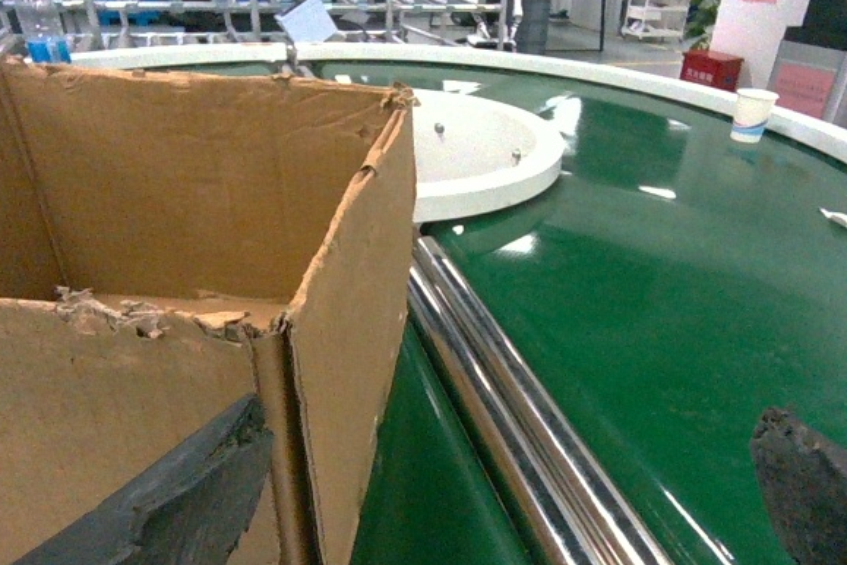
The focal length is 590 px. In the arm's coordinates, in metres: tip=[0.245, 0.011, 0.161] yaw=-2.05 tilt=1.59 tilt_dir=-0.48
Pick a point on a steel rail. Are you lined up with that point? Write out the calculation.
Steel rail: pixel (534, 417)
Spot straight below the gripper: below the image
Offset right in the image ≈ 0.054 m
Offset up in the image ≈ 0.250 m
Image right, in the arm's axes = (cos(yaw), sin(yaw)) = (cos(-2.05), sin(-2.05)) = (-0.461, -0.887)
Image up, in the arm's axes = (-sin(yaw), cos(yaw)) = (0.887, -0.461)
Move = offset right × image right + offset up × image up = 0.054 × (-0.461, -0.887) + 0.250 × (0.887, -0.461) = (0.197, -0.163) m
New position = tip + move = (0.245, 0.011) + (0.197, -0.163) = (0.442, -0.152) m
Distance to move = √(0.197² + (-0.163)²) = 0.256 m
Lined up (within 0.02 m)? 0.256 ≥ 0.02, so no
